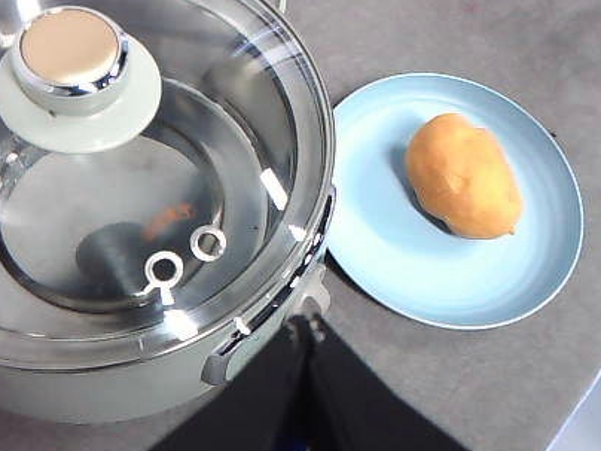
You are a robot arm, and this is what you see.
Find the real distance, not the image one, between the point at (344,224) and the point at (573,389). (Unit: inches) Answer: Just about 7.4 inches.
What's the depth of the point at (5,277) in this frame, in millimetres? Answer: The point at (5,277) sits about 385 millimetres away.
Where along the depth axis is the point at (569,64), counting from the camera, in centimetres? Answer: Roughly 57.3 centimetres from the viewpoint.
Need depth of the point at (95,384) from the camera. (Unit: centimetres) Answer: 30.3 centimetres from the camera.
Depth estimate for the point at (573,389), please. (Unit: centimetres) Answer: The point at (573,389) sits about 45.8 centimetres away.
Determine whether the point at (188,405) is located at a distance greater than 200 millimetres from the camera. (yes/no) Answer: yes
